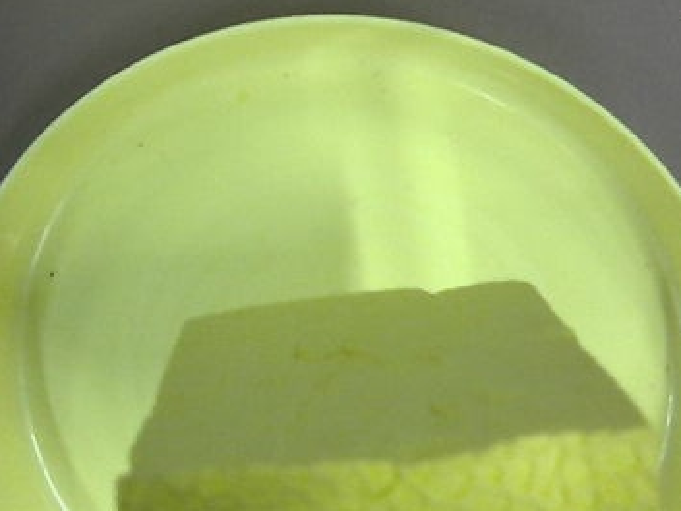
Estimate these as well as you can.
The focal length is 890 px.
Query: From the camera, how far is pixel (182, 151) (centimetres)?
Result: About 21.7 cm
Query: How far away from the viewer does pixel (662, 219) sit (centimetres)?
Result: About 21.3 cm
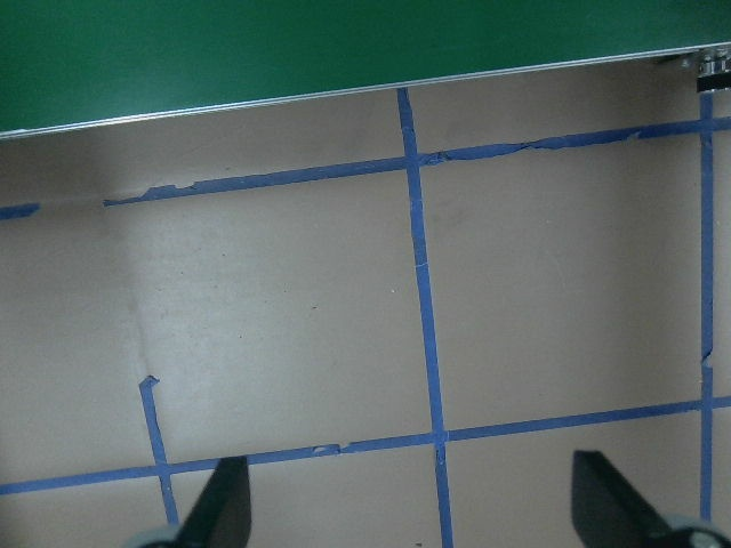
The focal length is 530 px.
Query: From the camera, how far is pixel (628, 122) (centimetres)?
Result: About 42.3 cm
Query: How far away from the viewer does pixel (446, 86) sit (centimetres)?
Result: About 41.6 cm
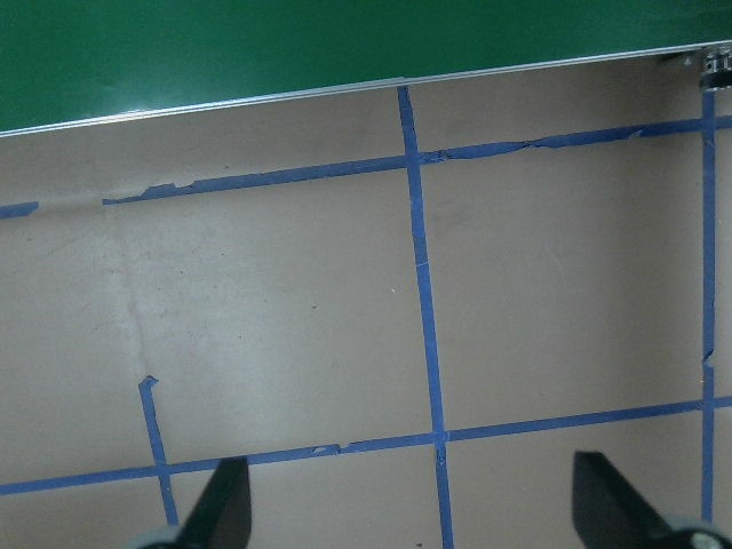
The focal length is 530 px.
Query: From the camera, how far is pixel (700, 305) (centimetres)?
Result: About 45.0 cm
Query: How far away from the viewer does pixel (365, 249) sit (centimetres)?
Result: About 43.7 cm
